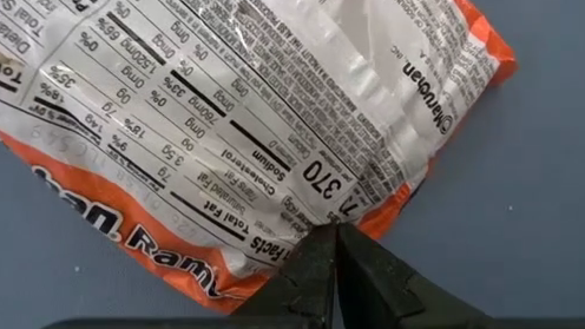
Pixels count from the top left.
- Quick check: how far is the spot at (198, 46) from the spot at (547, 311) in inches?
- 5.1 inches
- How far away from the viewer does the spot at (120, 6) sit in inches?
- 3.4 inches
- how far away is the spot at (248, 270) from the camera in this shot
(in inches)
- 3.9 inches
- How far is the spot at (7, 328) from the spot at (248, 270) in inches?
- 2.6 inches
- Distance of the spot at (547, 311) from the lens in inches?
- 4.6 inches
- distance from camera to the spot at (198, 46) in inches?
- 3.5 inches
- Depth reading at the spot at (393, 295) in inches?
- 2.5 inches
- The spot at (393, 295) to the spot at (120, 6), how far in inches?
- 3.2 inches
